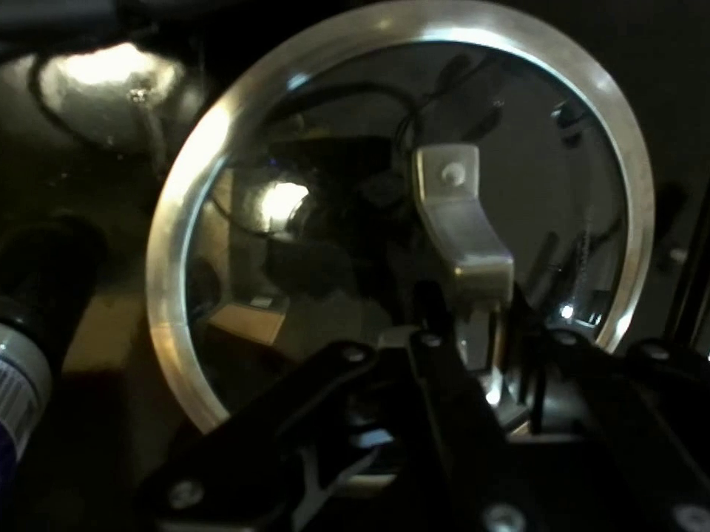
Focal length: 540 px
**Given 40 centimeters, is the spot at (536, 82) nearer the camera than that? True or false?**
true

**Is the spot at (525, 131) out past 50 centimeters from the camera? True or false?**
false

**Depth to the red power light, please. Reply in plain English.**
I'd need a view that shows the red power light, and this one doesn't.

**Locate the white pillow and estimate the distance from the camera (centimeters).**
I can't spot any white pillow.

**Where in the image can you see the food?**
I can't see the food here.

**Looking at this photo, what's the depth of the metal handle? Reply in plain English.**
Estimated at 15.3 centimeters.

